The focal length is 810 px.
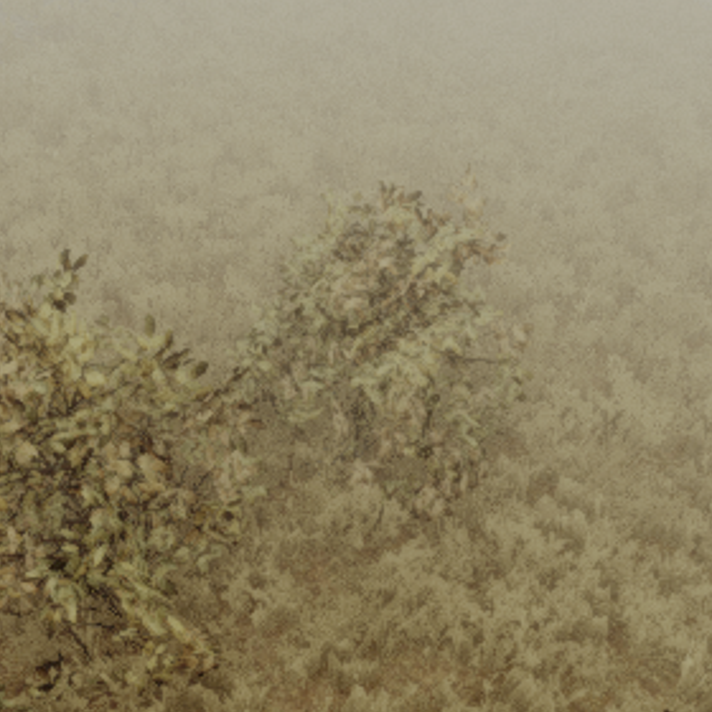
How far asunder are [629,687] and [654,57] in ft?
44.5

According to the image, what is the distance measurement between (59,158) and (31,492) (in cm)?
699

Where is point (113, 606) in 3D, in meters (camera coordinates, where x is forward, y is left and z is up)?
(5.45, 1.72, -1.78)

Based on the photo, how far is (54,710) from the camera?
194 inches

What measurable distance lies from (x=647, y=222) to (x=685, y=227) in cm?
77

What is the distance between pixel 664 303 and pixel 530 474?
2986mm

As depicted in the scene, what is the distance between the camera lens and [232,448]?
18.9 ft

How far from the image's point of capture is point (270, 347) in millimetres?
6825

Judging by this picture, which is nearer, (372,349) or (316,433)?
(372,349)

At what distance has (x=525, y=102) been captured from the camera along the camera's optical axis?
1478cm

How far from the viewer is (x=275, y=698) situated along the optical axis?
538 centimetres

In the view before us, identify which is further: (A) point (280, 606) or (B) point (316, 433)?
(B) point (316, 433)

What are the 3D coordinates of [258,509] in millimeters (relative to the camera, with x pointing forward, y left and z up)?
(6625, 826, -1310)

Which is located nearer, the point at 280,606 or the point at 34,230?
the point at 280,606

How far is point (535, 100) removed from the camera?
45.1 feet

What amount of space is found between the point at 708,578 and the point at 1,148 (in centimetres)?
979

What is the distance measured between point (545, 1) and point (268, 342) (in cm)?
1586

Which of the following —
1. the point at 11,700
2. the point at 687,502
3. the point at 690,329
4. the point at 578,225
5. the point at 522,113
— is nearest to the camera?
the point at 11,700

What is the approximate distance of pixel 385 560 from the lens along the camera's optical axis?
602 cm

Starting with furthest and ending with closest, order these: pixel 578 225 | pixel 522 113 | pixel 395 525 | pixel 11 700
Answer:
1. pixel 522 113
2. pixel 578 225
3. pixel 395 525
4. pixel 11 700

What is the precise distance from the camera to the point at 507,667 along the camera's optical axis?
578 cm

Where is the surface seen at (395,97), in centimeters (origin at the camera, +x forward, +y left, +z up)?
(1420, -59, 411)

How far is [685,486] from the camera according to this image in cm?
743
